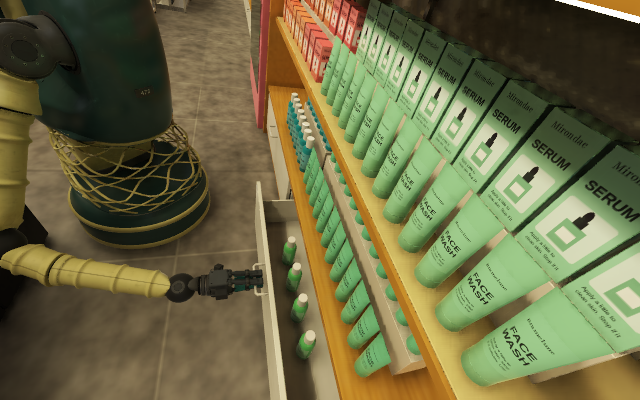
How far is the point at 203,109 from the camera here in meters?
2.14

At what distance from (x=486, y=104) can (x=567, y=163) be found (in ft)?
0.50

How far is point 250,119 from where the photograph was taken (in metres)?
2.17

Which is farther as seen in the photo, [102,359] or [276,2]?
[276,2]

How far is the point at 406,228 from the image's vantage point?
18.80 inches

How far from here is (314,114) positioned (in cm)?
136.4

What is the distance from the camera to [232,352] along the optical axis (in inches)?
39.33

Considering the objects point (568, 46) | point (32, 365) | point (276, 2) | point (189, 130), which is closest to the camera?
point (568, 46)

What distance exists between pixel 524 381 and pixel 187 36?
402.1cm

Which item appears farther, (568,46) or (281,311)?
(281,311)

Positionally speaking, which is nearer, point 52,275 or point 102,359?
point 52,275

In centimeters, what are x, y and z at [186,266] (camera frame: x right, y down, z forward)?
(-59.1, 29.4, 119.8)

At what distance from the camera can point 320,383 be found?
907mm

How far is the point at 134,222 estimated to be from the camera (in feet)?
3.62

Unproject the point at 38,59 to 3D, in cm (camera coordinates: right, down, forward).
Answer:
(-70.4, -35.1, 67.7)

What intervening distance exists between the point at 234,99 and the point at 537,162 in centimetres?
238.6

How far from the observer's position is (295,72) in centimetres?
179.8

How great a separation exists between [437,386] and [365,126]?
1.626 feet

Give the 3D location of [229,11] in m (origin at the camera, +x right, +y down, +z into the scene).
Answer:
(-1.457, -3.035, 4.359)

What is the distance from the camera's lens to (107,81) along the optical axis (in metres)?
0.79

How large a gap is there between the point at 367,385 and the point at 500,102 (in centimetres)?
69.0

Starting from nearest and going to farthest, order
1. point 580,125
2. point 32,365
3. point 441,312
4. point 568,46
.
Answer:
1. point 580,125
2. point 441,312
3. point 568,46
4. point 32,365

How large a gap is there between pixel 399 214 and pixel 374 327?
0.30 m
